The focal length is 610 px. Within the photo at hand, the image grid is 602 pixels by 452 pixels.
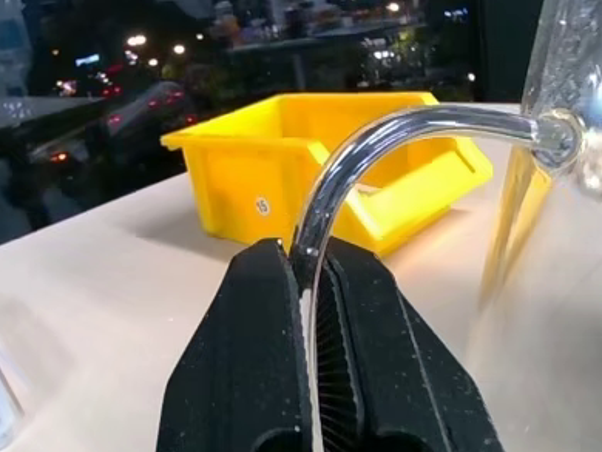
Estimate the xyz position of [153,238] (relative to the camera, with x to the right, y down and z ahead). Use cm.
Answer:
(-11.0, 0.9, 44.9)

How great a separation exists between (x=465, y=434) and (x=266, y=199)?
306 millimetres

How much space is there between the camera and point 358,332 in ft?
0.233

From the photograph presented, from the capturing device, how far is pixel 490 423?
6.6cm

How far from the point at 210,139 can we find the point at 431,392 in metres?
0.331

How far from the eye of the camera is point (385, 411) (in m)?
0.062

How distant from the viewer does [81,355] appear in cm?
29.7

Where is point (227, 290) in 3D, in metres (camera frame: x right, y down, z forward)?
(-0.009, 0.008, 0.077)

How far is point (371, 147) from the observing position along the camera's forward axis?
3.61 inches

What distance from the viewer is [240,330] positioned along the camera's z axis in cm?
7.0

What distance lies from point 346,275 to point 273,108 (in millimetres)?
413

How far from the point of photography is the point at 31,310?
355 millimetres

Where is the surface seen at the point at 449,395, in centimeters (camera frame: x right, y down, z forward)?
(1.6, 1.8, 6.7)

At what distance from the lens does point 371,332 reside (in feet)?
0.235

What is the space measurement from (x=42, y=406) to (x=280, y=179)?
0.171 m

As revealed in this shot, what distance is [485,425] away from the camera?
2.59 inches
